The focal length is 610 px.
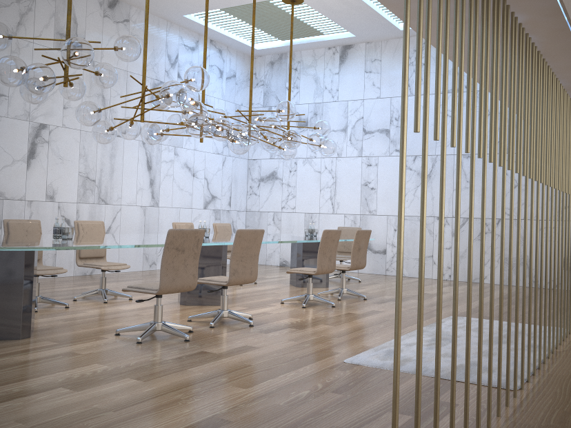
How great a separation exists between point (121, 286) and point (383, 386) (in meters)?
6.01

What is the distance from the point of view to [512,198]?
3825 mm

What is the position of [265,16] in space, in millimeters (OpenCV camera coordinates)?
(-392, -3929, 12074)

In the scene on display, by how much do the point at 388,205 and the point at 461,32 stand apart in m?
10.1

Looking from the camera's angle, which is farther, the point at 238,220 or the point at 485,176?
the point at 238,220

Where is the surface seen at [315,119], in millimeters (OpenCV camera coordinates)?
(679, -2142, 13795)

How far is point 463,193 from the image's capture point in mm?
12007

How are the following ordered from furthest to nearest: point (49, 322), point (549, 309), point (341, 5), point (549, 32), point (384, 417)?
point (341, 5)
point (49, 322)
point (549, 309)
point (549, 32)
point (384, 417)

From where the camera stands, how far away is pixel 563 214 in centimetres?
587

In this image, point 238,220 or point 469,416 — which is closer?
point 469,416

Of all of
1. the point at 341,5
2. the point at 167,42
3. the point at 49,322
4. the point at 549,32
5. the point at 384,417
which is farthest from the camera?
the point at 167,42

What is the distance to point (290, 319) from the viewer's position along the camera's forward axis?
22.4ft

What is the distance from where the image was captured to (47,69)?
210 inches

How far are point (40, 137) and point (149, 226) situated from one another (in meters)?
2.92

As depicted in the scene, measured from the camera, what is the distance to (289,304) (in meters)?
8.01

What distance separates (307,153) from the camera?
13.9 m

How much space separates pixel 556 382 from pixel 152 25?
32.8 ft

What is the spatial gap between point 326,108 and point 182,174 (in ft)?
11.7

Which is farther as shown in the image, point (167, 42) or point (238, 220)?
point (238, 220)

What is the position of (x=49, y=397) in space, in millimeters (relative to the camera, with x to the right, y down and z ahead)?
(-1408, 1095, 3702)

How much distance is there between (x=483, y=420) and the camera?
3.55m

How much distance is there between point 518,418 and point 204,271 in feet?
15.4

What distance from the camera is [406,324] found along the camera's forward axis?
22.2 feet
